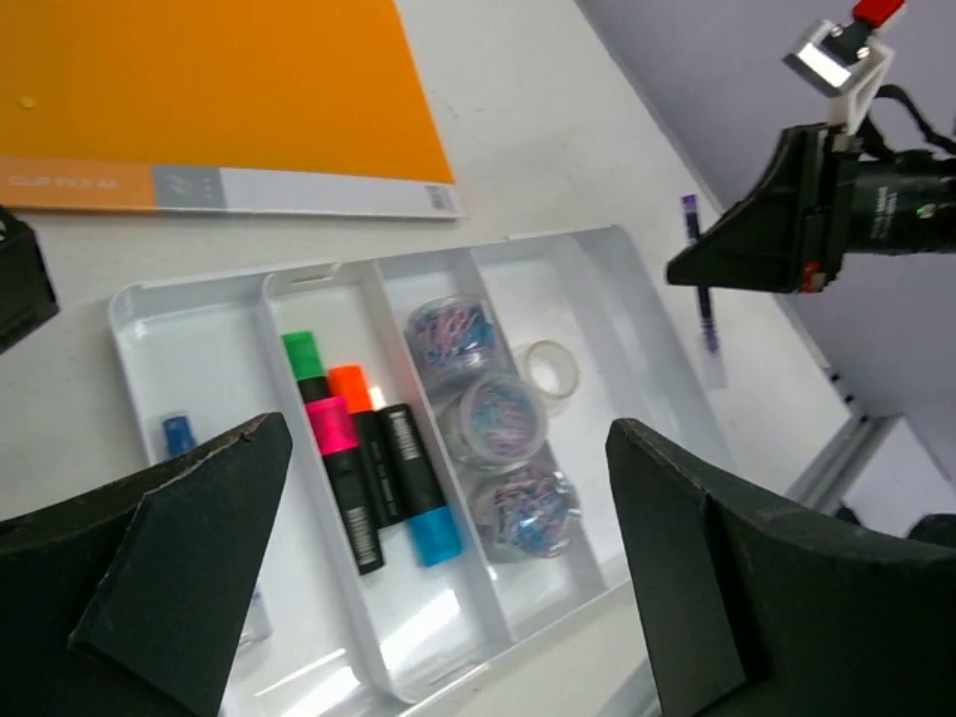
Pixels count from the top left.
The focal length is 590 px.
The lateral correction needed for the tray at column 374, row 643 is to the left.
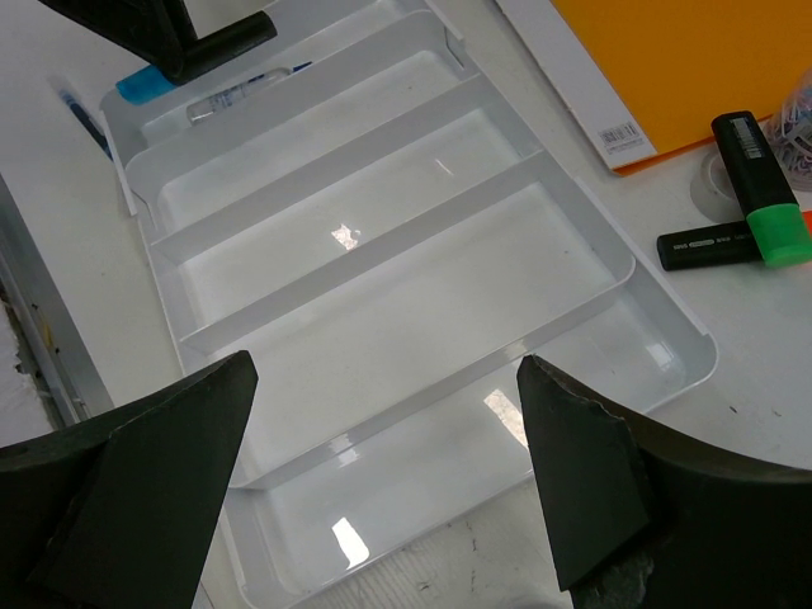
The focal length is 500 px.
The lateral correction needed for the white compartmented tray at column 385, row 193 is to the left.
